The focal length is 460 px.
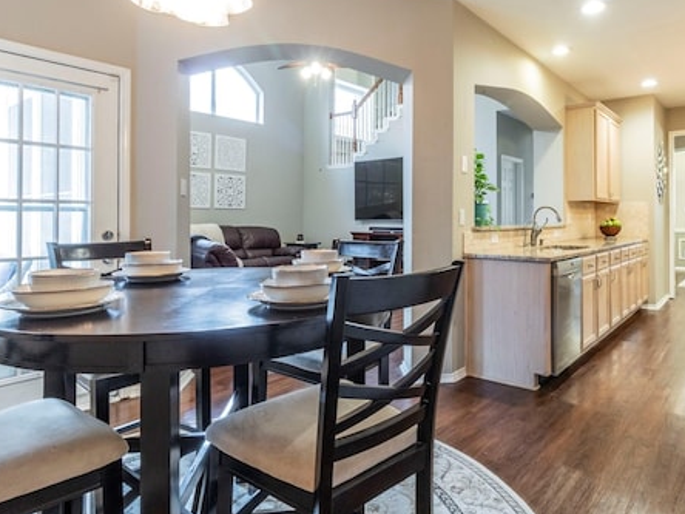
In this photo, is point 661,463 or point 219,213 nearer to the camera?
point 661,463

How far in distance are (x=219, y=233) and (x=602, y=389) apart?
629 cm

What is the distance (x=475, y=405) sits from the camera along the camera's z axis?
9.12ft

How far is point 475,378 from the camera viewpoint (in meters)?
3.23

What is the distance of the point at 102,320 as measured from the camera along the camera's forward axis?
3.99 ft

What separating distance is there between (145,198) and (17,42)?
1.00 metres

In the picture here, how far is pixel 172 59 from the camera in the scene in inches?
120

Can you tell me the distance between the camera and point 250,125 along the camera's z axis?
905 cm

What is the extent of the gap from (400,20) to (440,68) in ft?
1.38

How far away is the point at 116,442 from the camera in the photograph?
4.14 feet

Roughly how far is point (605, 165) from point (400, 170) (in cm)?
362

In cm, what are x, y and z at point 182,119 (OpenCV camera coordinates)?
(-102, -90, 314)

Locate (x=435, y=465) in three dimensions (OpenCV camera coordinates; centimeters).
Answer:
(43, 94, 209)

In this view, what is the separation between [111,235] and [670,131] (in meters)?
6.76

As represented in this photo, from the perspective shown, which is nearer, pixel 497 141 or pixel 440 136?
pixel 440 136

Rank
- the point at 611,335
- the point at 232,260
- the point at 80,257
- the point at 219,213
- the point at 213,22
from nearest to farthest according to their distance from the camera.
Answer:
the point at 213,22 → the point at 80,257 → the point at 611,335 → the point at 232,260 → the point at 219,213

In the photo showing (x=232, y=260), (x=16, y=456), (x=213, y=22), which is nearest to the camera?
(x=16, y=456)

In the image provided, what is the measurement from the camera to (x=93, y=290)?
130 cm

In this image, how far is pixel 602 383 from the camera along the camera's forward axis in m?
3.01

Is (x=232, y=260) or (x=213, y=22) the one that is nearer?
(x=213, y=22)

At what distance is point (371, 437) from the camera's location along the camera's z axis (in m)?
1.13

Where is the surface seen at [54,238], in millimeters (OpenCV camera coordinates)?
(-1598, -112, 2855)

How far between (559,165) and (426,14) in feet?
8.81
